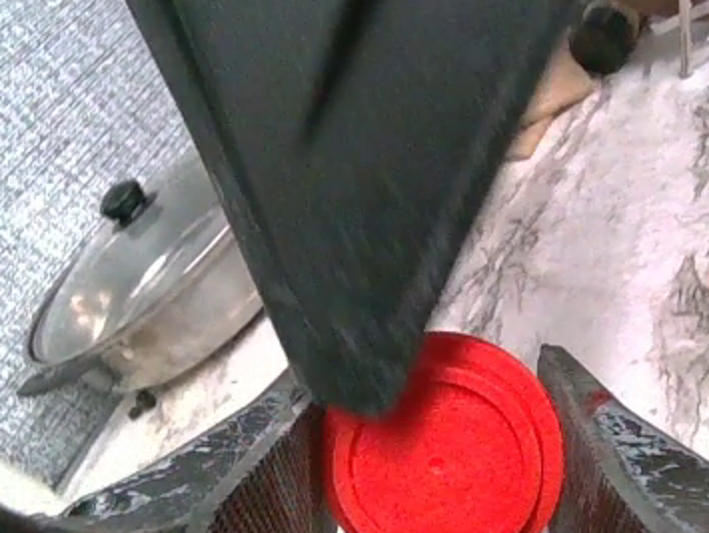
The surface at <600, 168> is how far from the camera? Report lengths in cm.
45.7 cm
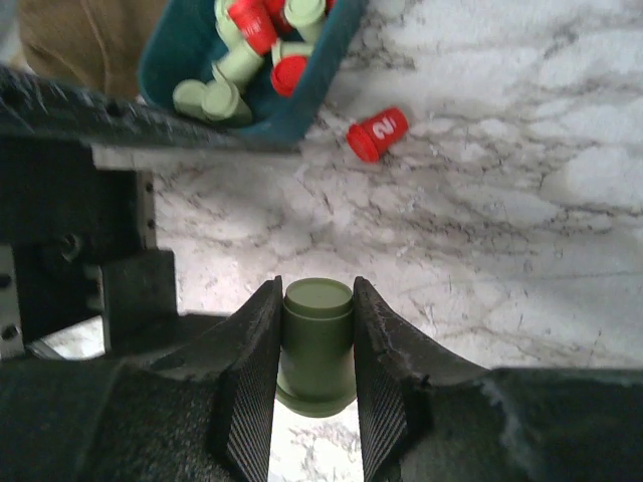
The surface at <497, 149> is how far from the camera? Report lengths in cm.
30.3 cm
